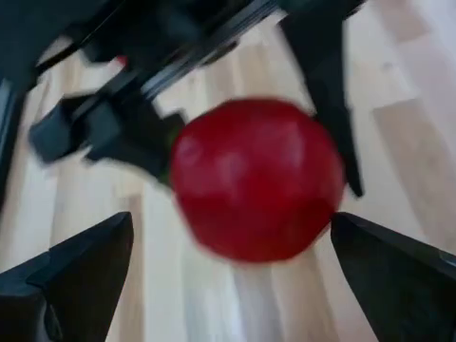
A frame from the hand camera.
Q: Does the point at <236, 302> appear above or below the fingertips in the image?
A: below
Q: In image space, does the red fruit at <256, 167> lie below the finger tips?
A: no
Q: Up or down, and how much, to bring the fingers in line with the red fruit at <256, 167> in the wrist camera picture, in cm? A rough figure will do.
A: up by 2
